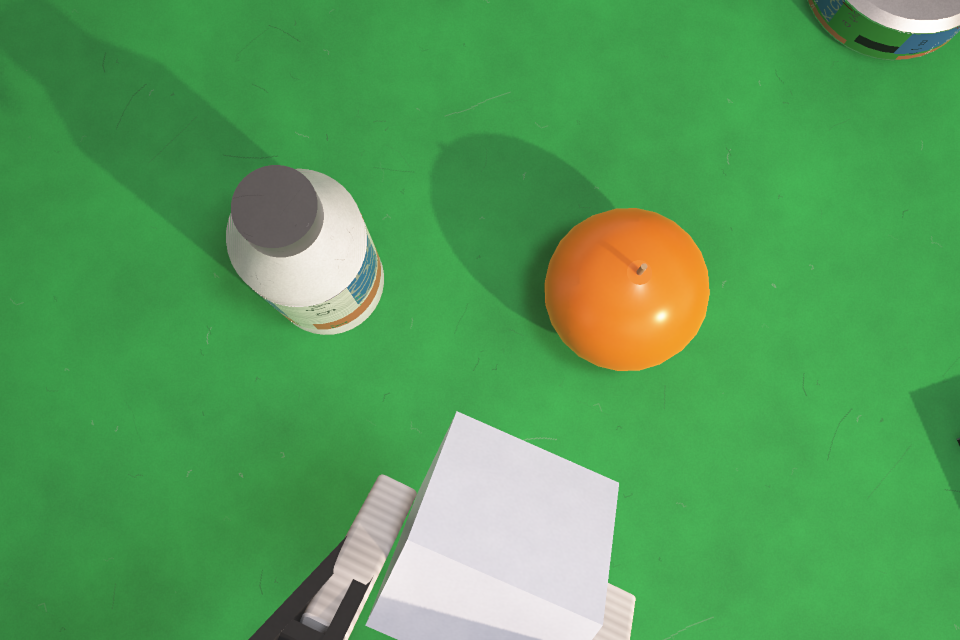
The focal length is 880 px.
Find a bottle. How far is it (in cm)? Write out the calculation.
Position in the image: (304, 248)
Edge pixels: (262, 297), (350, 195)
Span in the image = √((350 − 262)² + (297 − 195)²) = 135 px
True span ≈ 5.1 cm
Distance = focal length × true span / span in the image = 880 × 5.1 / 135 = 33.2 cm
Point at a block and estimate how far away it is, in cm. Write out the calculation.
Position in the image: (500, 545)
Edge pixels: (408, 518), (605, 595)
Span in the image = √((605 − 408)² + (595 − 518)²) = 212 px
True span ≈ 4.2 cm
Distance = focal length × true span / span in the image = 880 × 4.2 / 212 = 17.4 cm
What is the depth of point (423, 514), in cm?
17.3
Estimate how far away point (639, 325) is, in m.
0.355
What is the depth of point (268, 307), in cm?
41.6
